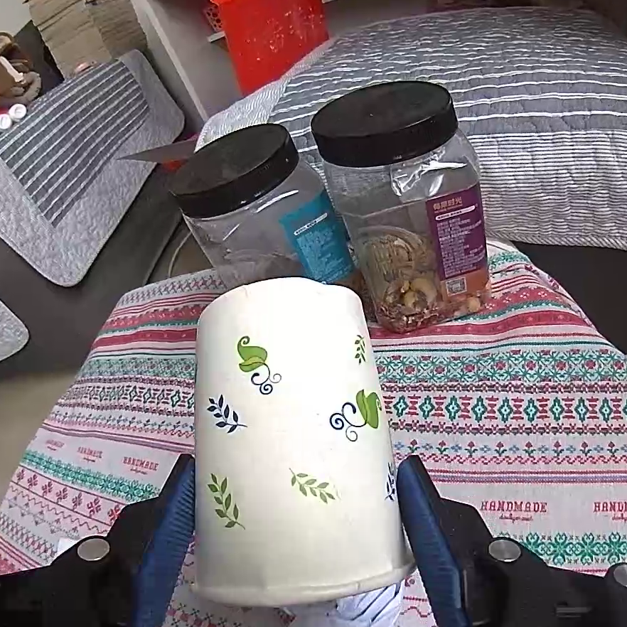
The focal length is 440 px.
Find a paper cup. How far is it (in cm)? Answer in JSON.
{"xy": [296, 472], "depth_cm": 10.0}
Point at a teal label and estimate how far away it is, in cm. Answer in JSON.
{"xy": [315, 232], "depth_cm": 29.7}
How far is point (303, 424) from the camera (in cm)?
10.4
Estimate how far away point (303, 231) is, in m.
0.293
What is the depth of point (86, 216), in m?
0.771
